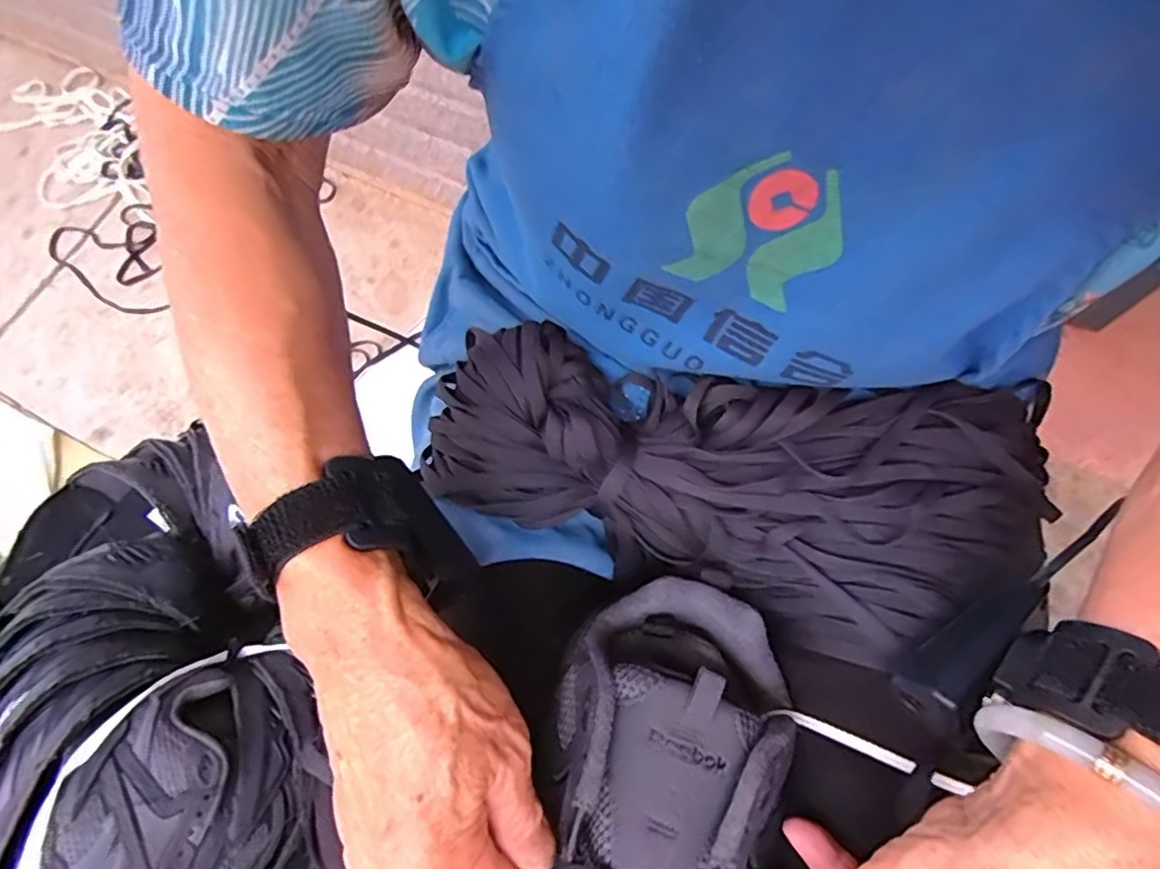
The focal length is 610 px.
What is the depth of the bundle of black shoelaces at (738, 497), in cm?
30.5
